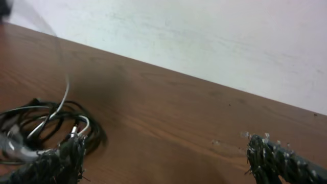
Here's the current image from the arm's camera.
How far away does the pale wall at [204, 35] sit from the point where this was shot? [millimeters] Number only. 522
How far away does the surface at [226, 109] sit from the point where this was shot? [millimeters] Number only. 462
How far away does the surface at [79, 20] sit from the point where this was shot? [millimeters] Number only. 650
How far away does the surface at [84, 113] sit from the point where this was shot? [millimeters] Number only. 352
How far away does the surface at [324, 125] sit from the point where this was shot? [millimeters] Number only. 472
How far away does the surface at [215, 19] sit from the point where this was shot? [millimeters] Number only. 495
